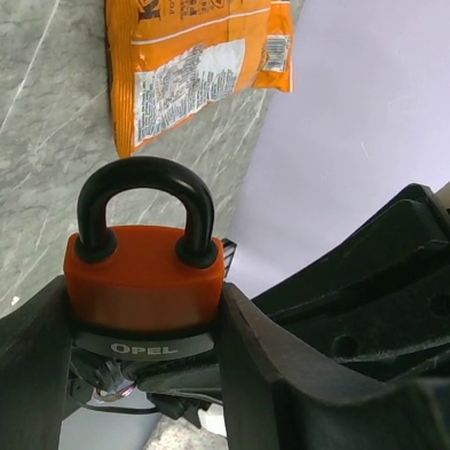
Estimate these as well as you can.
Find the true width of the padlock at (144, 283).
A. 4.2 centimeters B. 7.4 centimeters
A
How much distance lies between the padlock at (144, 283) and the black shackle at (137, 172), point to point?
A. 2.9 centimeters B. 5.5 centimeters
A
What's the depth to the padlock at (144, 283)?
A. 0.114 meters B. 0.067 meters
A
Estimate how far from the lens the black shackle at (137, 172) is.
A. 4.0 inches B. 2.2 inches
A
